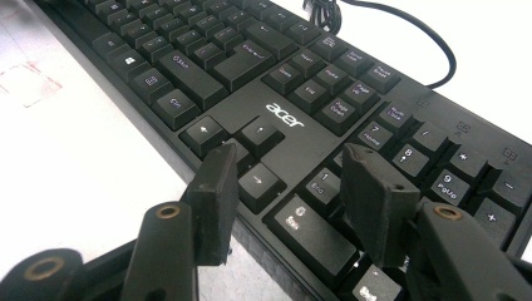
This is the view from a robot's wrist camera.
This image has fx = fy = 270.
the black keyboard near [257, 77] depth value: 159 millimetres
